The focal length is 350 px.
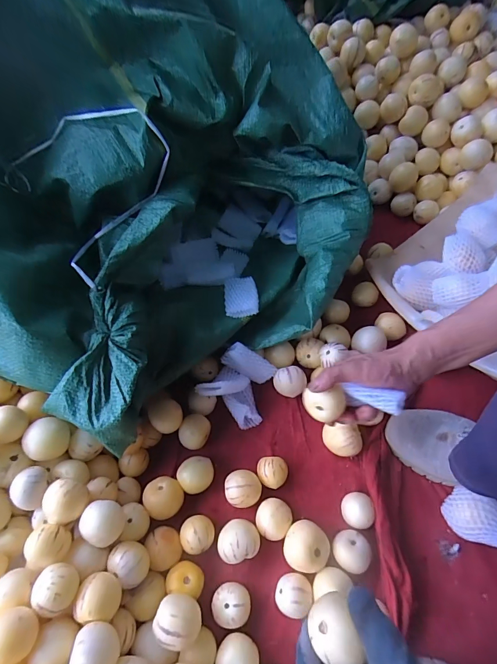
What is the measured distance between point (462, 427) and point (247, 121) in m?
0.542

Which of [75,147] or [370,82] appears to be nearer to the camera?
[75,147]

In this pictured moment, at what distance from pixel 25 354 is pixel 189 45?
45.7 cm

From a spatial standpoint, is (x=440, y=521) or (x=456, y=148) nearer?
(x=440, y=521)

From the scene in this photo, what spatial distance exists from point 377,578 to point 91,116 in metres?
0.724

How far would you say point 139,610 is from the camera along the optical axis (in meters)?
0.431

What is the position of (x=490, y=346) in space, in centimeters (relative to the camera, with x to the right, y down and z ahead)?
(27.3, 1.7, 40.0)

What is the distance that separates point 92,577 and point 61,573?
34mm

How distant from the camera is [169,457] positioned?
0.554 meters

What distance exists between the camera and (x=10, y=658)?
346 mm

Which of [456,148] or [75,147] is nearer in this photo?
[75,147]

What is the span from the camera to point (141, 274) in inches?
19.42

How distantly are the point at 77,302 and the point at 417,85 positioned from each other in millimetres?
826

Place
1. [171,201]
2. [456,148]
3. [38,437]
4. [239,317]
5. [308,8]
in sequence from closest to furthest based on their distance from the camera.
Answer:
[38,437], [171,201], [239,317], [456,148], [308,8]

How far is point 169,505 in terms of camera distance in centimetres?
48.4

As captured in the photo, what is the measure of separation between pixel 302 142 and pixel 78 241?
37.8 cm

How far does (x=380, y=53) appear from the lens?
32.70 inches

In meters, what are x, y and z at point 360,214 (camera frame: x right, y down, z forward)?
(0.181, -0.189, 0.573)

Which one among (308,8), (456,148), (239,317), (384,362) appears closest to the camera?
(384,362)

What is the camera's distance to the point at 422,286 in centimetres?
57.8

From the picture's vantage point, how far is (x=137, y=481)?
1.728 feet

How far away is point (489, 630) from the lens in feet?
1.390

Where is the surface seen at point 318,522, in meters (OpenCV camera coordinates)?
(0.098, 0.266, 0.496)
